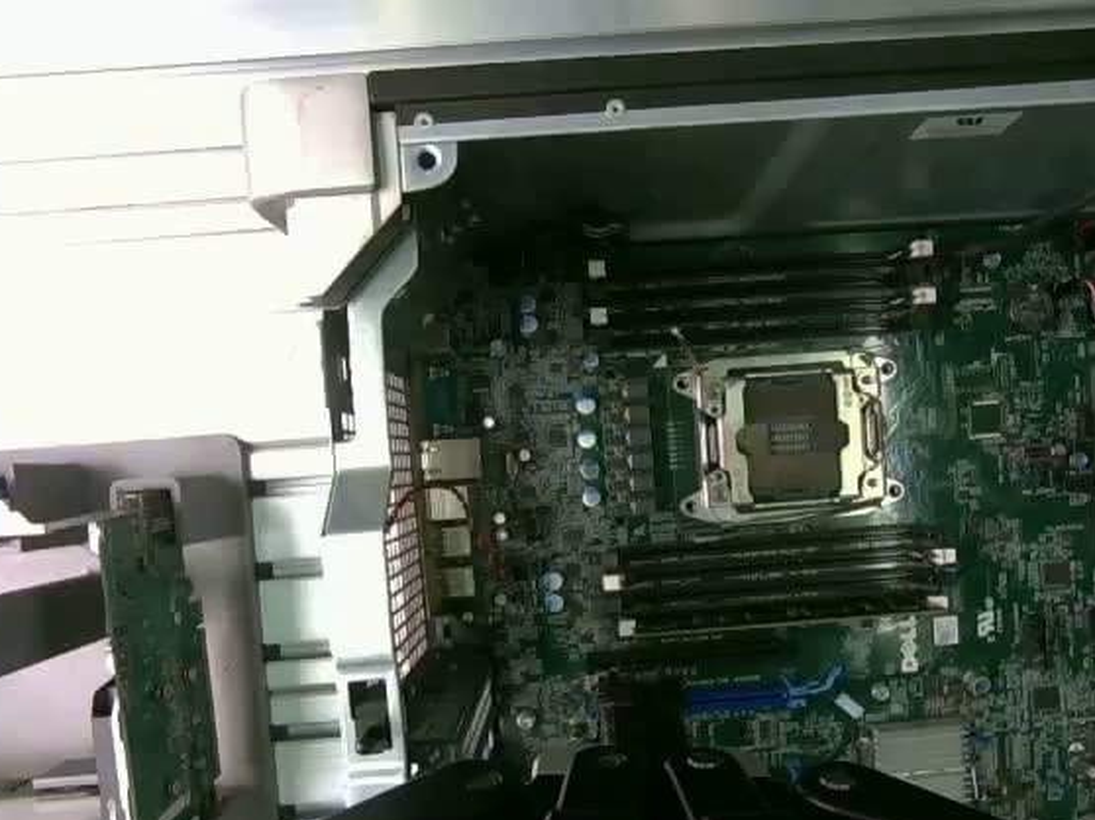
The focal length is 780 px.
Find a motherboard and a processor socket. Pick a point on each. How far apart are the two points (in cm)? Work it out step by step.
Motherboard: pixel (776, 475), depth ~ 34.8 cm
Processor socket: pixel (791, 430), depth ~ 34.8 cm
Offset across the image ~ 2.1 cm
Depth offset = 34.8 - 34.8 = 0.0 cm
Straight-line distance = sqrt(offset across the image**2 + depth offset**2) = sqrt(2.1**2 + 0.0**2) = 2.1 cm
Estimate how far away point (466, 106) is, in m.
0.198
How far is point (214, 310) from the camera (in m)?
0.362
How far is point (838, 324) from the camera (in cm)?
34.8
